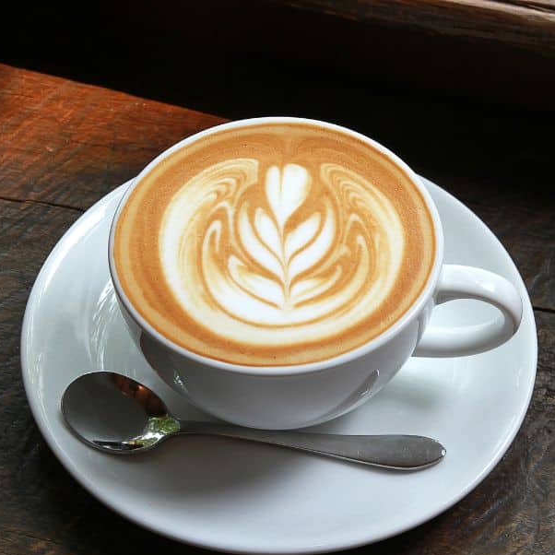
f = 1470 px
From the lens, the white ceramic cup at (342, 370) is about 425 millimetres away.
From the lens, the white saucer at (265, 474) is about 455 millimetres away.
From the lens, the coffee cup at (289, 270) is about 445 millimetres away.
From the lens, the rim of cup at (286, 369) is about 418 millimetres away.
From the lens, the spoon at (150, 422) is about 462 millimetres away.
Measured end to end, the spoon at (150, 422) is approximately 120 millimetres.
